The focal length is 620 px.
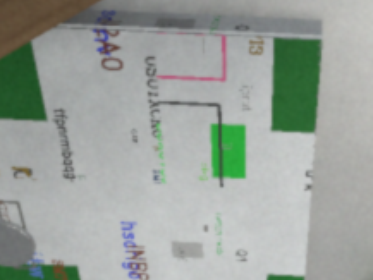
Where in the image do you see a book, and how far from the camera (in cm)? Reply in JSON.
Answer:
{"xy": [76, 157], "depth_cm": 20.8}

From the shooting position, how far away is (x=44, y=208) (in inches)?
8.80

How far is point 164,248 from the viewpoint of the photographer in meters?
0.23

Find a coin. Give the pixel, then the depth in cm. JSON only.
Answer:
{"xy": [4, 243], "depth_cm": 23.3}

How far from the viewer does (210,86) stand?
0.18m

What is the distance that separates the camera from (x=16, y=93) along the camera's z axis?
0.20 metres

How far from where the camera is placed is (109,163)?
0.21 meters

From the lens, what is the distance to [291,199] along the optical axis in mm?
205

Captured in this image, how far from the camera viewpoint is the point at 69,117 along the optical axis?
199 mm

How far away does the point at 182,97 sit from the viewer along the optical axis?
18.8 cm
